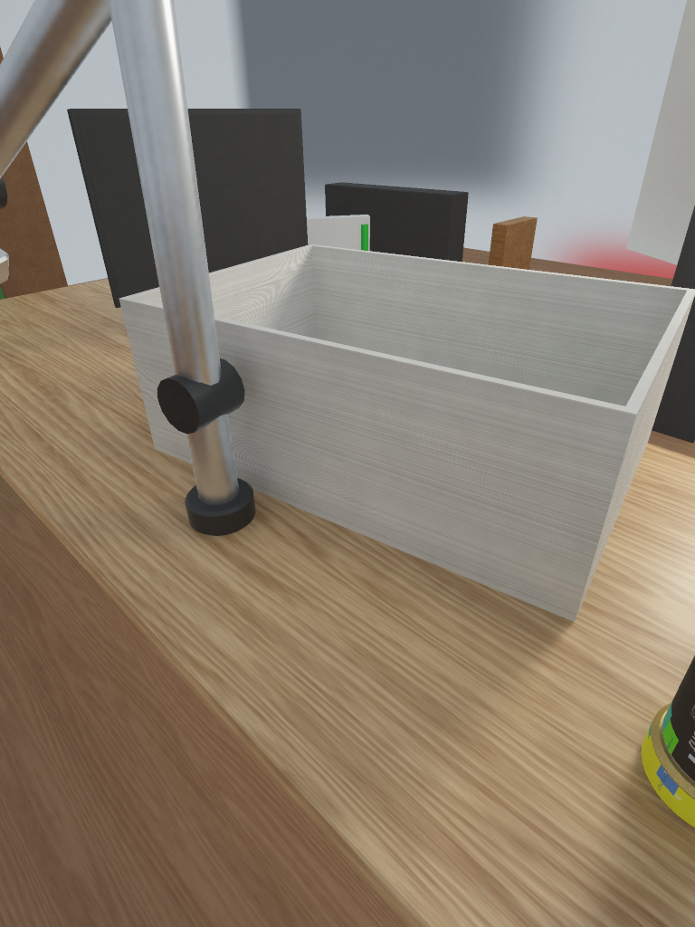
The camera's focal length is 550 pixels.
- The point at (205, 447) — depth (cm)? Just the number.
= 58.3
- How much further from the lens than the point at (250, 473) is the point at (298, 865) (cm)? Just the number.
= 29.2
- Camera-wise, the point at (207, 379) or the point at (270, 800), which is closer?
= point at (207, 379)
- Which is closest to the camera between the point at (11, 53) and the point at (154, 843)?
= point at (11, 53)
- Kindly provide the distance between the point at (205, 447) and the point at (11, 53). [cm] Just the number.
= 38.4
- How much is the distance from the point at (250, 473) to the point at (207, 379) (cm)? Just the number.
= 18.0
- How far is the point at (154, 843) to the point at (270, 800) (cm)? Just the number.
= 22.2
